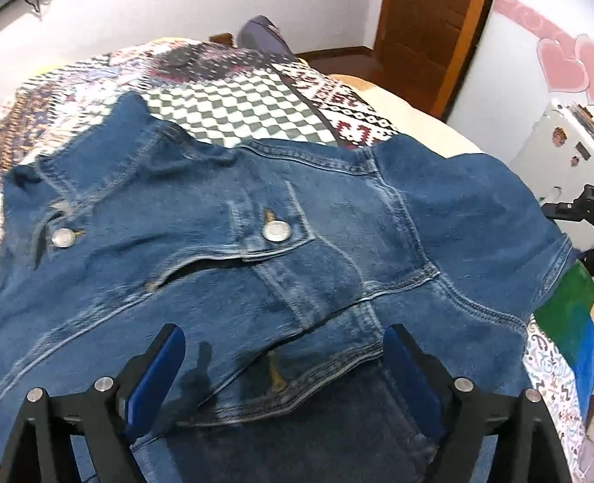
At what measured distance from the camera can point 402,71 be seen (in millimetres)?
1590

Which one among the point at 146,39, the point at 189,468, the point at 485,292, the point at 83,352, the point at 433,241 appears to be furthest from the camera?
the point at 146,39

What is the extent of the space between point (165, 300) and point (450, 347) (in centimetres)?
18.0

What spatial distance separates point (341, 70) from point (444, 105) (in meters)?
0.873

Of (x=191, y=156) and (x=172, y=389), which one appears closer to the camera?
(x=172, y=389)

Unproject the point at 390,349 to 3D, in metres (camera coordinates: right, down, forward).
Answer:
(0.038, 0.043, 0.099)

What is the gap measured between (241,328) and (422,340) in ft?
0.362

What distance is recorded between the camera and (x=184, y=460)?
0.107 metres

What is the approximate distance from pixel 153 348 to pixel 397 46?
214.7cm

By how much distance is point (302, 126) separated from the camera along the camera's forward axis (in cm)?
26.6

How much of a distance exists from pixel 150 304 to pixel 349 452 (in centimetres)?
14.5

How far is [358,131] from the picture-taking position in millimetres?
269

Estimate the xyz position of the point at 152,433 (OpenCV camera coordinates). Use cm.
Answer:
(-8.3, 11.1, 11.5)

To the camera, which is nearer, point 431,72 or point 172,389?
point 172,389

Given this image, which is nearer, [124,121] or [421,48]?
[124,121]

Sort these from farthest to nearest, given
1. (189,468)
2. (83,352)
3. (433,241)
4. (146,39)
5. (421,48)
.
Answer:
(421,48), (146,39), (433,241), (83,352), (189,468)

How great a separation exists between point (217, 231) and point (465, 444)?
17.6 centimetres

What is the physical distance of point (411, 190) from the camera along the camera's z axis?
0.672 feet

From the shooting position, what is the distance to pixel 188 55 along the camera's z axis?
38.4cm

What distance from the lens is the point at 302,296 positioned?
15.4cm

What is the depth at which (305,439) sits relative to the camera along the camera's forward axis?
11.3cm

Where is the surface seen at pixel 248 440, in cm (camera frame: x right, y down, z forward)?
(-2.4, 10.4, 11.5)

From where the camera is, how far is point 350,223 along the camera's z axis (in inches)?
7.85
